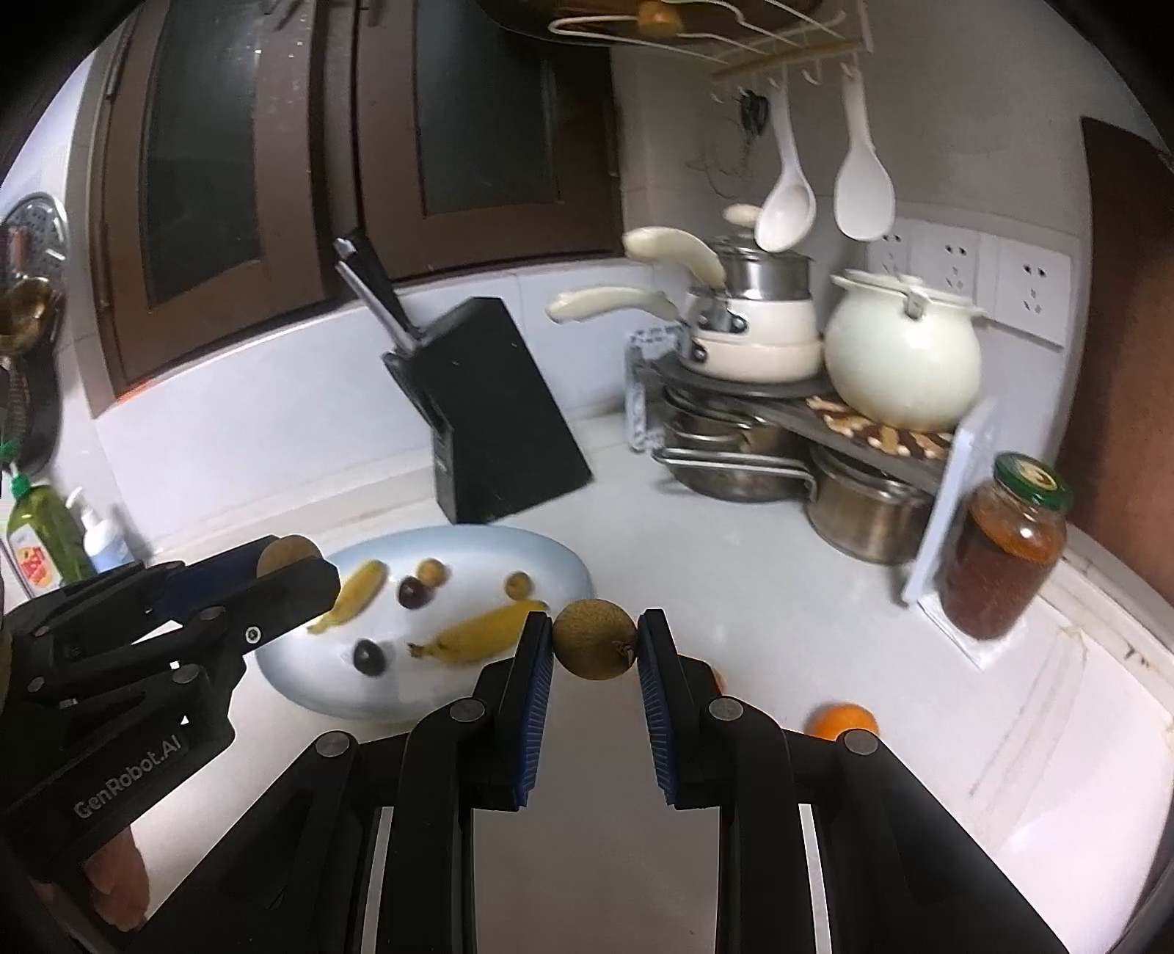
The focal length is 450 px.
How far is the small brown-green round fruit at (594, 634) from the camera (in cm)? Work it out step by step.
Real span ≈ 2.1 cm
Opposite edges: (594, 599), (594, 679)
Span in the image = 679 - 599 = 80 px
Distance = focal length * real span / span in the image = 450 * 2.1 / 80 = 11.8 cm
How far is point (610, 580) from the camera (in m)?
0.40
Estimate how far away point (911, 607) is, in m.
0.32
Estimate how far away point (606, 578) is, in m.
0.40
